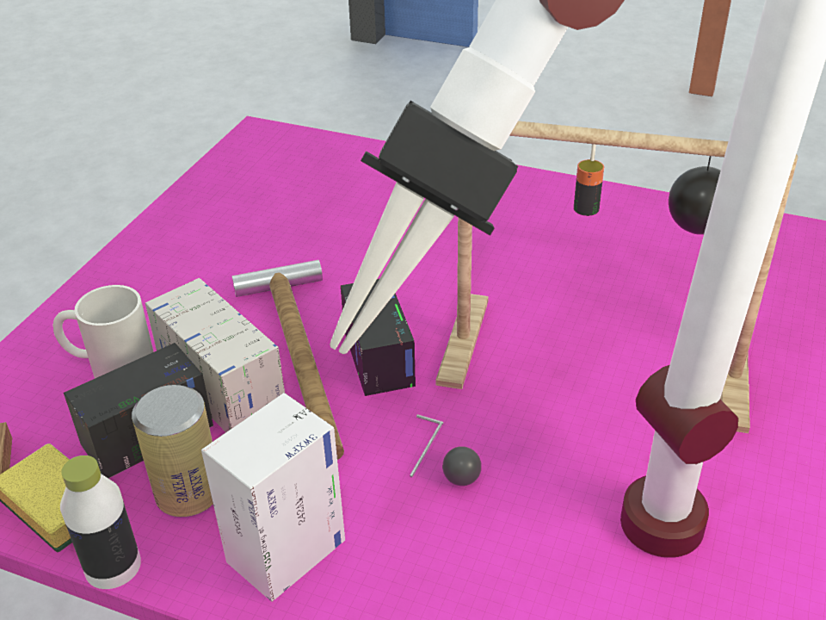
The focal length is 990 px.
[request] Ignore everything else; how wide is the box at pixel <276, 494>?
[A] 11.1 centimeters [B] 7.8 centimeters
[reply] [A] 11.1 centimeters
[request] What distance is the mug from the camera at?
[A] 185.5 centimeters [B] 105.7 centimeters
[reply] [B] 105.7 centimeters
